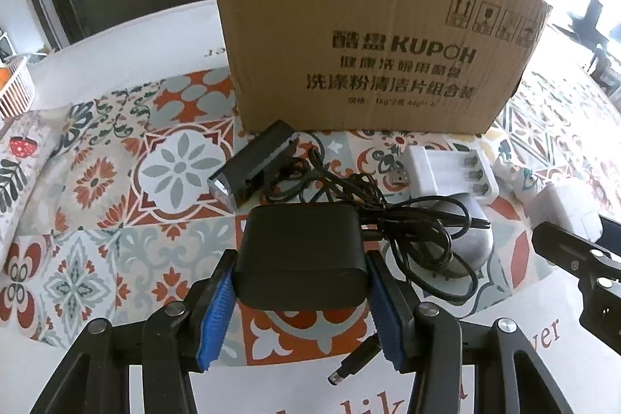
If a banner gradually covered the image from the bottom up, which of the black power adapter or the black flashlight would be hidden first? The black power adapter.
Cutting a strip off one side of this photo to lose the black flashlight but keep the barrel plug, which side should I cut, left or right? Left.
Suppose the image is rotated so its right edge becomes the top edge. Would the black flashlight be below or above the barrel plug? Below.
